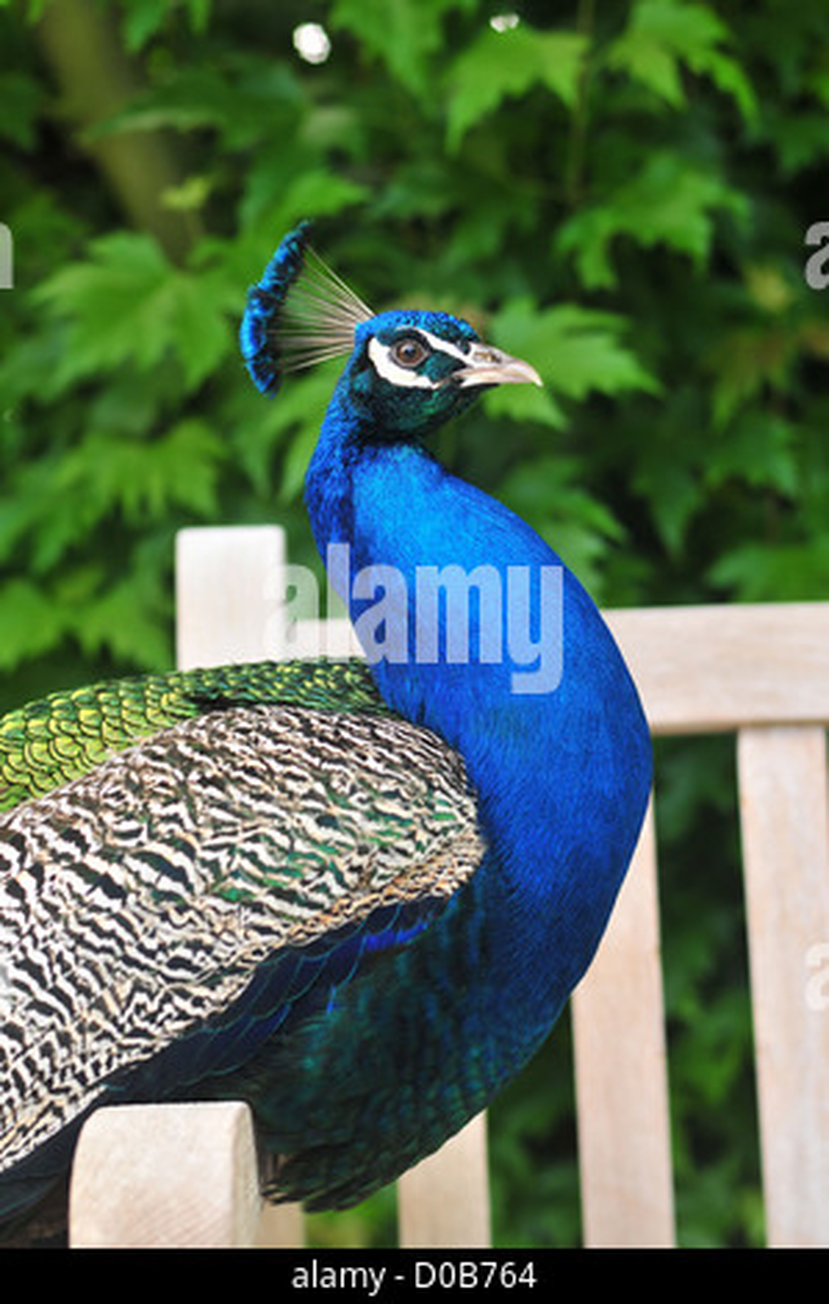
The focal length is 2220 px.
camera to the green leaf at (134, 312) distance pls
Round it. roughly 1.3 m
